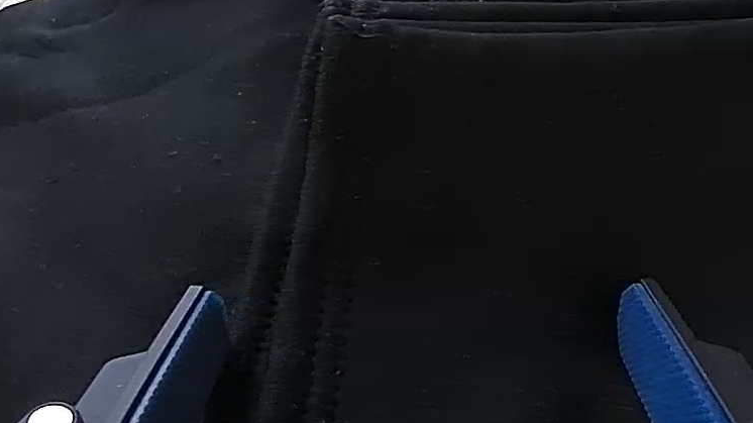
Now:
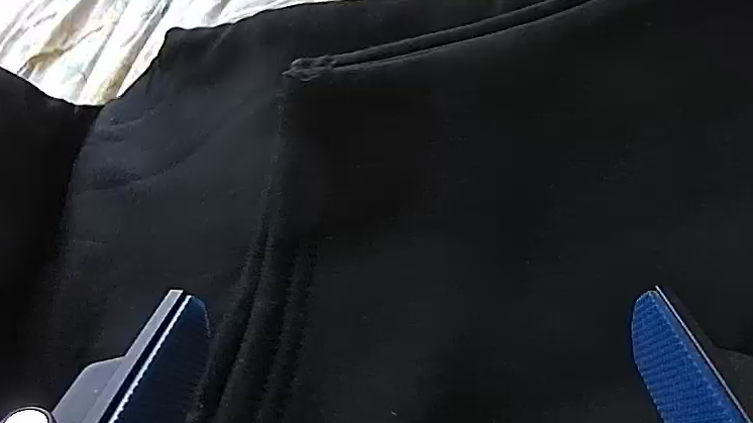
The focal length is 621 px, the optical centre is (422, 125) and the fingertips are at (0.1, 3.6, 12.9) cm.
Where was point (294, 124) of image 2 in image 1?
[338, 89]
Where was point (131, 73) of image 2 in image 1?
out of view
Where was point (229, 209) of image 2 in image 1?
[209, 179]
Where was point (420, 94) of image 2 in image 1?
[508, 80]
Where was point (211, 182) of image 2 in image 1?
[184, 134]
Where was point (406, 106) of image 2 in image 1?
[488, 92]
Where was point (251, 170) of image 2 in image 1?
[243, 128]
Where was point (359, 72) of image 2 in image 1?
[431, 37]
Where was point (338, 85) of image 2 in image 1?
[402, 48]
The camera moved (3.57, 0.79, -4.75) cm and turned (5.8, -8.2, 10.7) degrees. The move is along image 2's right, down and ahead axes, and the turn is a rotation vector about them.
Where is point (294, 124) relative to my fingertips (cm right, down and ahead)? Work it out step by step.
Match in image 1: (338, 89)
Lens distortion: small
With the camera's turn undone = (338, 89) rotated by (-5.8, 8.2, -10.7) degrees = (428, 160)
Disparity in x = 428 - 294 = 134 px
Pixels from centre = 428 - 422 = 6 px
Depth = (focal length * move right - pixels from centre * move ahead) / disparity = (621 * 3.57 - 6 * (-4.75)) / 134 = (2216.97 - (-28.5)) / 134 = 2245.47 / 134 = 16.8 cm
Right of the camera = (x - centre x) * depth / focal length = (294 - 422) * 16.8 / 621 = -3.5 cm
Down from the camera = (y - centre y) * depth / focal length = (124 - 125) * 16.8 / 621 = 0.0 cm
Offset = (right, down, depth) - fingertips = (-3.5, 0.0, 16.8) - (0.1, 3.6, 12.9) = (-3.6, -3.6, 3.9) cm
Between the fingers? no
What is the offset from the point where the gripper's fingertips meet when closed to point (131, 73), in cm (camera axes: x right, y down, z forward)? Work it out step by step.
Match in image 1: out of view, so can't triangulate
Estimated depth ≈ 30.4 cm
Right of the camera ≈ -15.5 cm
Down from the camera ≈ -2.8 cm
Offset = (right, down, depth) - fingertips = (-15.5, -2.8, 30.4) - (0.1, 3.6, 12.9) = (-15.6, -6.4, 17.5) cm
Between the fingers? no
